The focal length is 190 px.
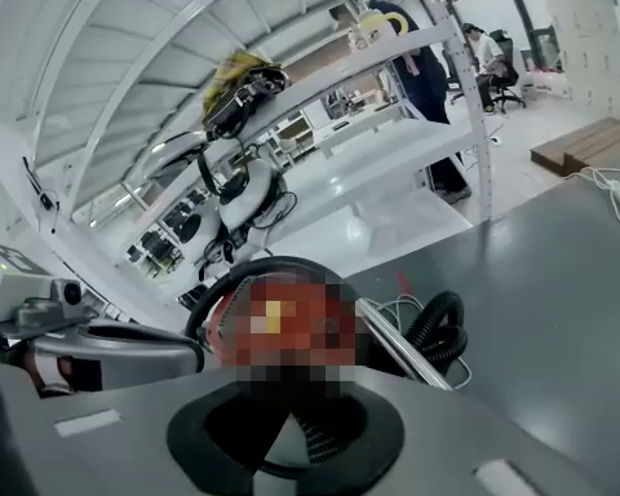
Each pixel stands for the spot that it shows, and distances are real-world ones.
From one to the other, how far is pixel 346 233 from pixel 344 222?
5.87 inches

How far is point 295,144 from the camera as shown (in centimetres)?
485.2

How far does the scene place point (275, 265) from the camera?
383 millimetres

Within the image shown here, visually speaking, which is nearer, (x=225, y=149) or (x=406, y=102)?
(x=225, y=149)

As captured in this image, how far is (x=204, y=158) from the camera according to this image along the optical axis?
576 mm

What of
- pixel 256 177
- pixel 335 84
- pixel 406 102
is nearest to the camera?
pixel 335 84

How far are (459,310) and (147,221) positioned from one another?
1.146 meters

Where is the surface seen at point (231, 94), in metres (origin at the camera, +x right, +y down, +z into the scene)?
(-0.214, -0.444, 0.454)

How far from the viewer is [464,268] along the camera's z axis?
61.2 centimetres

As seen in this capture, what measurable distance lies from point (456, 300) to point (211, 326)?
498mm

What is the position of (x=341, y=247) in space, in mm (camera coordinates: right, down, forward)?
(203, -4, 1246)

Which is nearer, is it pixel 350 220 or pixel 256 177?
pixel 256 177

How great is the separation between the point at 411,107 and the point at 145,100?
4.354 ft

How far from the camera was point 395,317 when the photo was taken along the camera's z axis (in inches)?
24.61

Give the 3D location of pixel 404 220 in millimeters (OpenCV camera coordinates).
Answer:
(563, -166, 1108)

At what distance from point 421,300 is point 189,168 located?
3.085 ft

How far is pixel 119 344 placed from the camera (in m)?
0.077

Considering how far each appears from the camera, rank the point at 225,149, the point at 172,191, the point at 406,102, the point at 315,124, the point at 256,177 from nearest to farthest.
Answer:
the point at 225,149 → the point at 172,191 → the point at 256,177 → the point at 406,102 → the point at 315,124

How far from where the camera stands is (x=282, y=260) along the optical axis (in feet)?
1.271

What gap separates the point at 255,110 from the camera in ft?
1.626

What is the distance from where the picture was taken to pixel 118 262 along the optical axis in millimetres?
905

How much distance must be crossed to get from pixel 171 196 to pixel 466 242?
46.82 inches

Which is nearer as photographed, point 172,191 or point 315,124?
point 172,191
